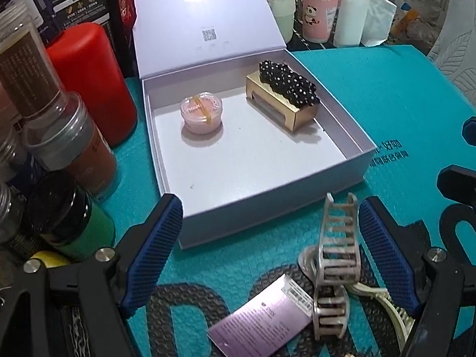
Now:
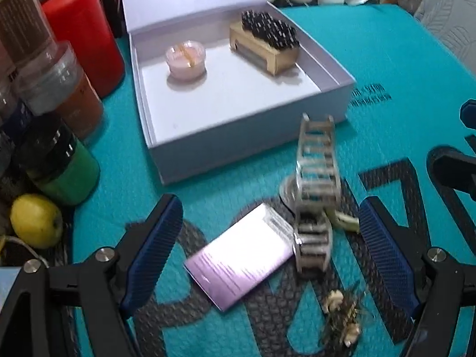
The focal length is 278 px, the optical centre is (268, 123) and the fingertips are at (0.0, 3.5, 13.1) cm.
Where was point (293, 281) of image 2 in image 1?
[309, 344]
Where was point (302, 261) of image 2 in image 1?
[320, 330]
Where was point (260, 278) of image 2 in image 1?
[279, 344]
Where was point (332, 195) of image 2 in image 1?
[351, 274]
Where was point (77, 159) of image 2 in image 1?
[93, 221]
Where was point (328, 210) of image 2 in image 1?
[346, 285]
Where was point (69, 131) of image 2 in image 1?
[83, 194]
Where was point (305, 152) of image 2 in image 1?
[328, 232]
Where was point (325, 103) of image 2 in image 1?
[345, 171]
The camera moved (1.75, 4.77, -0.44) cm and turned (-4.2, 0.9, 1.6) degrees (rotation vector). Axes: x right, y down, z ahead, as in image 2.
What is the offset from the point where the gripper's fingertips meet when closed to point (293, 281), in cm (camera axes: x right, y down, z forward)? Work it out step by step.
Match in image 1: (309, 344)
Lens distortion: too large to triangulate
Estimated depth ≈ 20.2 cm
Right of the camera ≈ 2.1 cm
Down from the camera ≈ 13.0 cm
From the fingertips = (right, down, depth) - fingertips = (2.1, 13.0, 20.2) - (0.0, 3.5, 13.1) = (2.1, 9.5, 7.1) cm
Between the fingers? no
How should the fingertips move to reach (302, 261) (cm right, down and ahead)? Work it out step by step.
Match in image 1: (320, 330)
Lens distortion: too large to triangulate
Estimated depth ≈ 19.0 cm
Right of the camera ≈ 2.6 cm
Down from the camera ≈ 10.4 cm
From the fingertips = (right, down, depth) - fingertips = (2.6, 10.4, 19.0) - (0.0, 3.5, 13.1) = (2.6, 6.9, 5.9) cm
Between the fingers? no
